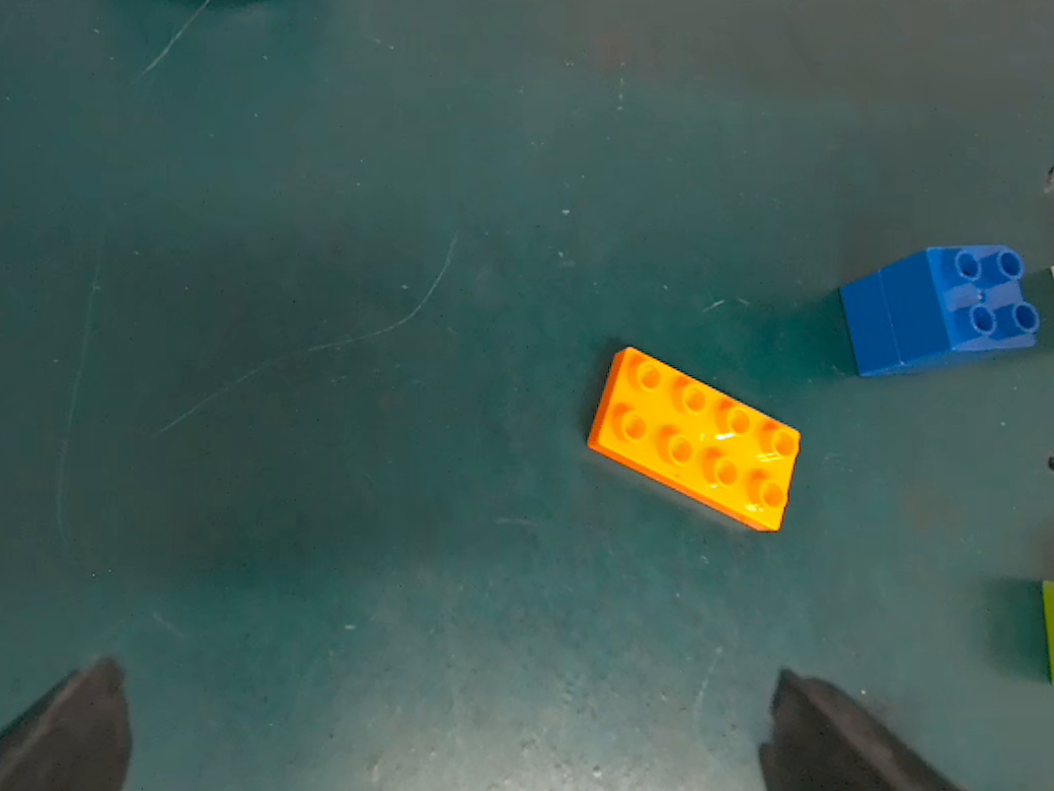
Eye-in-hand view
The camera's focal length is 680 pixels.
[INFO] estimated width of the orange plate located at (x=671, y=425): 3.3 centimetres.
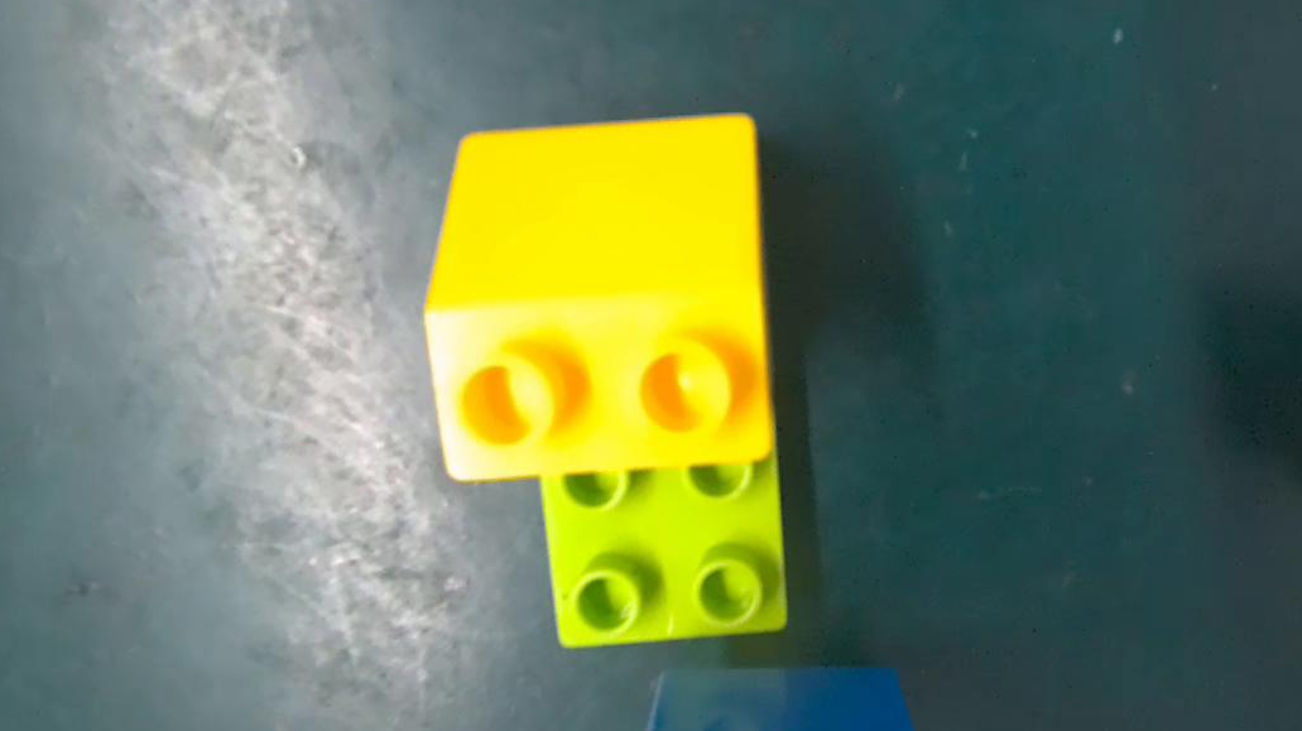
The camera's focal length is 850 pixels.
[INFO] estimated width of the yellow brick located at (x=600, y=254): 3.1 centimetres.
